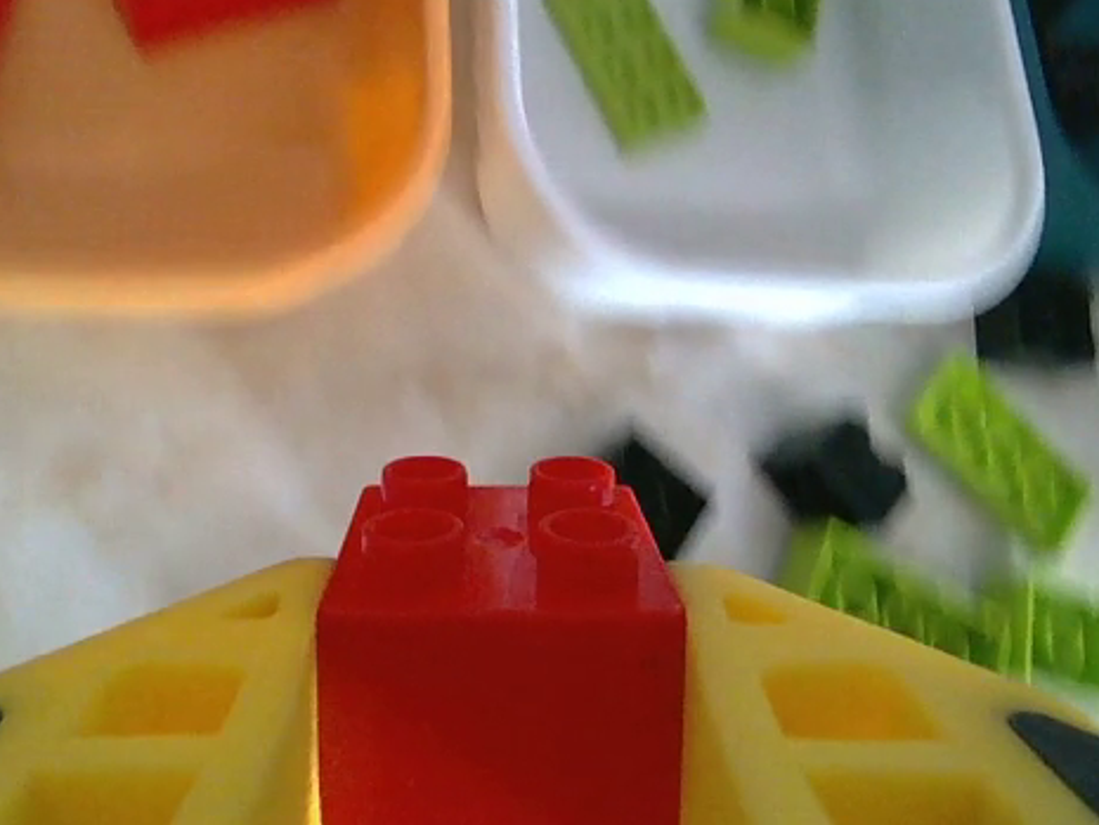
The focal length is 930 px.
From end to end, how long is the lime green brick at pixel (x=967, y=421)? Roughly is fine. Don't use digits.

Seven centimetres.

